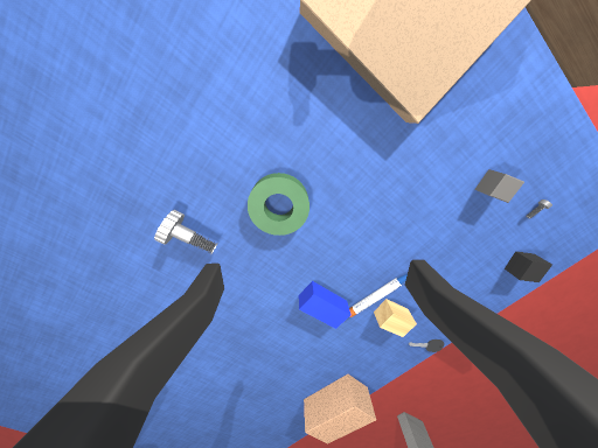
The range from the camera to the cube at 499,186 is 23.8cm.
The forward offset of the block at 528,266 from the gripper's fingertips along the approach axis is 14.1cm.
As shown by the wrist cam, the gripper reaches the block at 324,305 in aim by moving down.
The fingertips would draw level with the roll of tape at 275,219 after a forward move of 15.0cm.
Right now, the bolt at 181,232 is 19.9cm from the gripper tips.
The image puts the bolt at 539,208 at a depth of 27.0cm.
